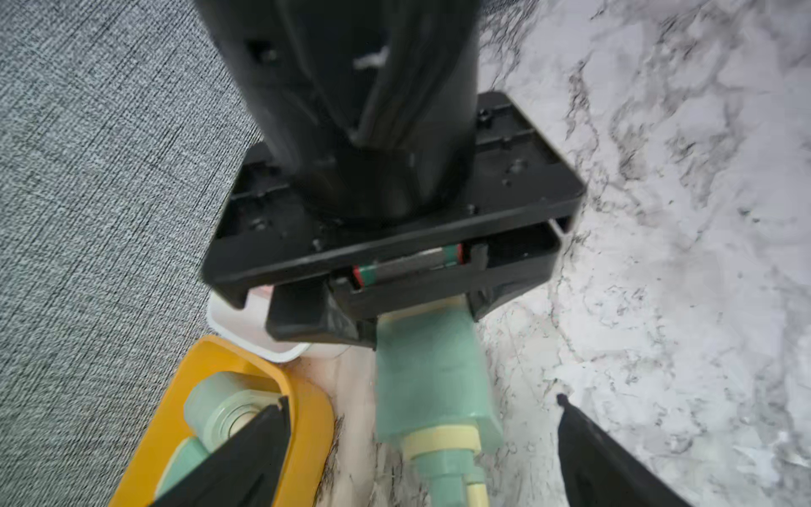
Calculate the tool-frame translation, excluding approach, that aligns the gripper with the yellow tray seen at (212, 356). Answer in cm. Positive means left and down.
(26.3, 18.4)

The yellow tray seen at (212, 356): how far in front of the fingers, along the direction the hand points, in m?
0.212

